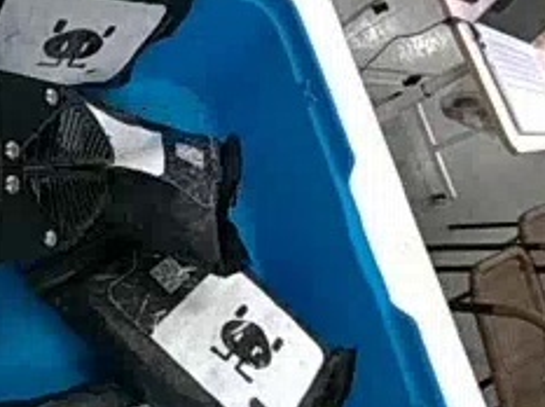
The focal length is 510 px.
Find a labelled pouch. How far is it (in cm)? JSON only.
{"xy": [232, 370], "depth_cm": 21.0}
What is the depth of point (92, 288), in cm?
20.6
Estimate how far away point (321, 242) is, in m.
0.28
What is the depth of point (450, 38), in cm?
311.6
